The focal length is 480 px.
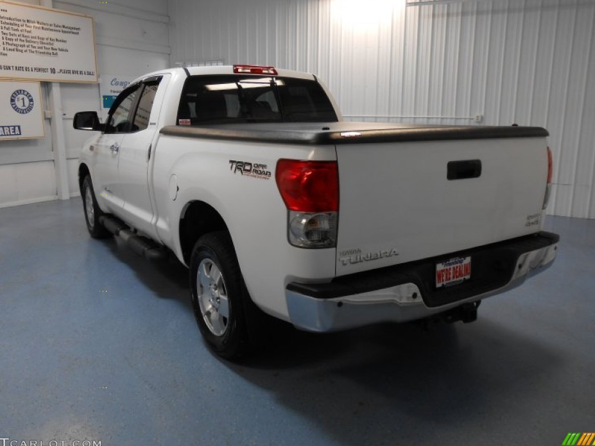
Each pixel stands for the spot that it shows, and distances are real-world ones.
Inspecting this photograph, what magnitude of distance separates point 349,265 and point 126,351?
1782 mm

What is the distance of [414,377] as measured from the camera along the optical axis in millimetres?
2764

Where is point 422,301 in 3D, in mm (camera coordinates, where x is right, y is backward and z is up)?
(581, -2218, -365)

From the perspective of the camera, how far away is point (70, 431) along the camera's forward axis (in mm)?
2317

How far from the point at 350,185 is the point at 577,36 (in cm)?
646

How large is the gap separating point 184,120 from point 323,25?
6.14 m

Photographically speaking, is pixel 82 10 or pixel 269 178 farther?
pixel 82 10

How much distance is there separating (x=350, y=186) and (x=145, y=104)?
100 inches

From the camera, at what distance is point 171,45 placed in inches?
434

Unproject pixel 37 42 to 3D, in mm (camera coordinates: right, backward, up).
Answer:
(-4441, -8095, 3094)

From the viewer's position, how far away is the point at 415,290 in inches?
85.9

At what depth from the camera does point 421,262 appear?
2328 millimetres

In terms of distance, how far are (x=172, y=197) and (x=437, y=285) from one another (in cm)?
175

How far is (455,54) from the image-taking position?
24.8 ft

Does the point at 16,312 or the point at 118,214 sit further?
the point at 118,214

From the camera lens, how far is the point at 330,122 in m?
4.18

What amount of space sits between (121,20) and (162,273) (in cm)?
737

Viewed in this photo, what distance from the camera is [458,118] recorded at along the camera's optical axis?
25.4 feet

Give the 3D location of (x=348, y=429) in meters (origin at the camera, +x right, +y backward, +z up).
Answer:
(0.24, -2.30, -0.99)

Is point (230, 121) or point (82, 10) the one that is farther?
point (82, 10)

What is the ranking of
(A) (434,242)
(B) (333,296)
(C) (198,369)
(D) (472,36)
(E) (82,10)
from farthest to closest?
(E) (82,10)
(D) (472,36)
(C) (198,369)
(A) (434,242)
(B) (333,296)

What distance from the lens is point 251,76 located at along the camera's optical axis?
3950 millimetres

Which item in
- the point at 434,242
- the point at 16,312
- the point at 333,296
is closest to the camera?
the point at 333,296
